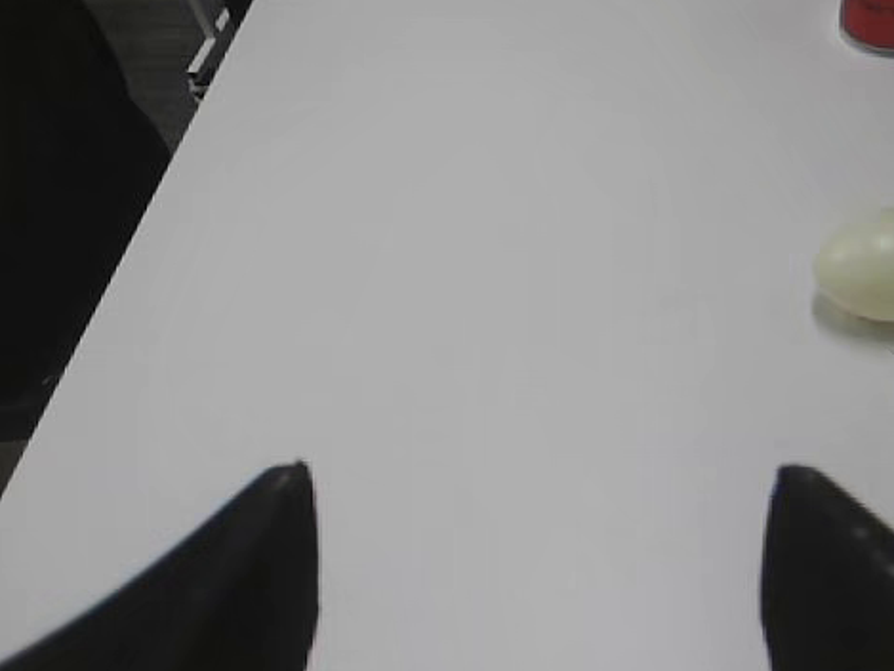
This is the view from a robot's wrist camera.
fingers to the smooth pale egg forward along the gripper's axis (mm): 236
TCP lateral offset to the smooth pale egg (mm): right by 139
